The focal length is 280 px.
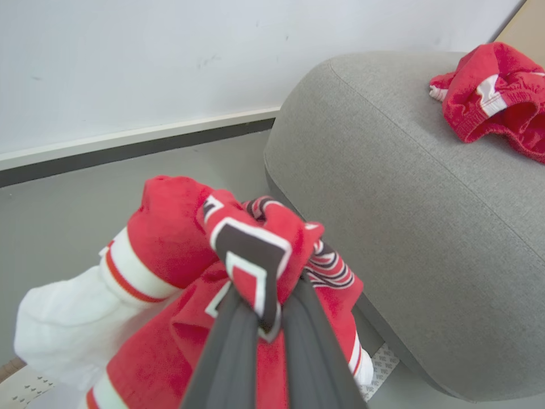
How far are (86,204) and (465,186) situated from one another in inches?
24.41

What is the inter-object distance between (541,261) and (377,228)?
0.18 meters

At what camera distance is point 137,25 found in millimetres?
439

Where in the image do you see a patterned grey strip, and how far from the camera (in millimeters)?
(382,364), 504 millimeters

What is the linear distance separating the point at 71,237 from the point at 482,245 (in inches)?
24.37

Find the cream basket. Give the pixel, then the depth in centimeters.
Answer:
(8,386), 23.1 centimeters

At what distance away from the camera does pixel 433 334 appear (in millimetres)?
382

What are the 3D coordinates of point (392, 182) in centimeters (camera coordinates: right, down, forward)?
(16.0, -2.9, 37.4)

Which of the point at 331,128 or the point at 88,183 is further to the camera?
the point at 88,183

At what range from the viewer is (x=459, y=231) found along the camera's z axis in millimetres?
333

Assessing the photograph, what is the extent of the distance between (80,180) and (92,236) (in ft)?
0.45

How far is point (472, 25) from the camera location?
3.639ft

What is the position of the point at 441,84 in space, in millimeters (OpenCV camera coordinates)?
(242, -172, 404)

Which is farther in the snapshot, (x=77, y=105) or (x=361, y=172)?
(x=77, y=105)

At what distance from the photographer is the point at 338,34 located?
28.69 inches

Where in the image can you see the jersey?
(166, 238)

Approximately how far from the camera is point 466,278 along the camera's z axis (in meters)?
0.33

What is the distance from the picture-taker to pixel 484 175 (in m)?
0.34

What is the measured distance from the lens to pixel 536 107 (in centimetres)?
31.7
